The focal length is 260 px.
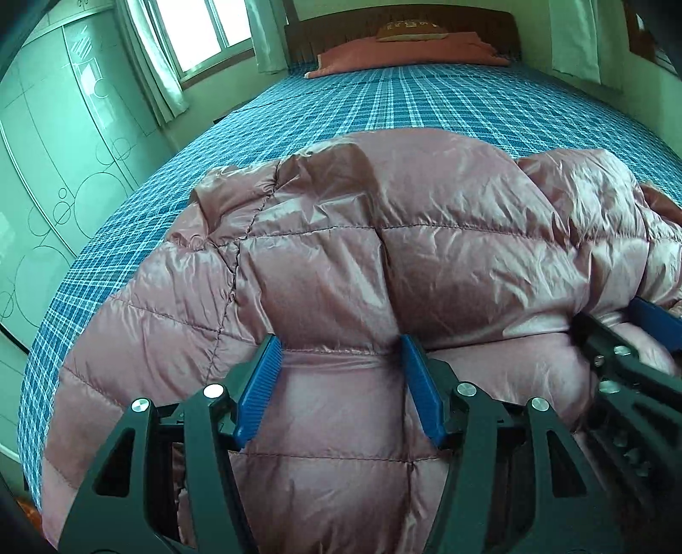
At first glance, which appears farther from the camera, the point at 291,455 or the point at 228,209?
the point at 228,209

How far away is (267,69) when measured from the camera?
1.305 metres

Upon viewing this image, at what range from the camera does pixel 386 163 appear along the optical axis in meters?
0.134

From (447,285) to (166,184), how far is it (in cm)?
50.6

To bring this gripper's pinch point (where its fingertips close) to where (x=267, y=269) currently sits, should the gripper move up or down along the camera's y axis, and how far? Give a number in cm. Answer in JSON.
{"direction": "up", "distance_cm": 3.9}

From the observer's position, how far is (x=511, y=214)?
0.377ft

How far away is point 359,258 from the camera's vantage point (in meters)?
0.123

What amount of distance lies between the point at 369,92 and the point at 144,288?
25.04 inches

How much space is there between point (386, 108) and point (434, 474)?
1.656 ft

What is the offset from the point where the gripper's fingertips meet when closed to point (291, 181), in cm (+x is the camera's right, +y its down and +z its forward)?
(-3.1, -9.6, 2.8)

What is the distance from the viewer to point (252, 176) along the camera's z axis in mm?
173

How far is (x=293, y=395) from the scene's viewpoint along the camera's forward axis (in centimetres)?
11.0

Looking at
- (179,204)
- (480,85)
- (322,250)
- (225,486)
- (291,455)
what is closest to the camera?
(225,486)

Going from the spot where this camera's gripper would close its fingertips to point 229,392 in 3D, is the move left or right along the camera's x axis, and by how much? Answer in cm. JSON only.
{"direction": "left", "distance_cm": 3.6}

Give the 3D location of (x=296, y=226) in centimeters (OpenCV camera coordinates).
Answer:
(-2.3, -2.7, 13.9)

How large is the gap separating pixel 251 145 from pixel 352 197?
349 mm

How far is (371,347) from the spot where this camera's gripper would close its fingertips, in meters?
0.020

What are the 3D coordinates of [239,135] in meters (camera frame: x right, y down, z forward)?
(-0.216, -0.304, 0.477)

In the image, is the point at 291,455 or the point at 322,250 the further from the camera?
the point at 322,250

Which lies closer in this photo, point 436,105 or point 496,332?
point 496,332

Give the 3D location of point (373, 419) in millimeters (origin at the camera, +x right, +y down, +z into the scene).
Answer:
(14, 59, 98)

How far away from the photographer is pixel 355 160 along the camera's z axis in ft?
0.461

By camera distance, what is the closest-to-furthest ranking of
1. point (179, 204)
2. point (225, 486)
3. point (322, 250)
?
point (225, 486) < point (322, 250) < point (179, 204)

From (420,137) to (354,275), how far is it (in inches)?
3.84

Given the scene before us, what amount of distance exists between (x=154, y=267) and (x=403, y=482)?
17.9 centimetres

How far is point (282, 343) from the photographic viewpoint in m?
0.122

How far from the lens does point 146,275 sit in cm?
13.6
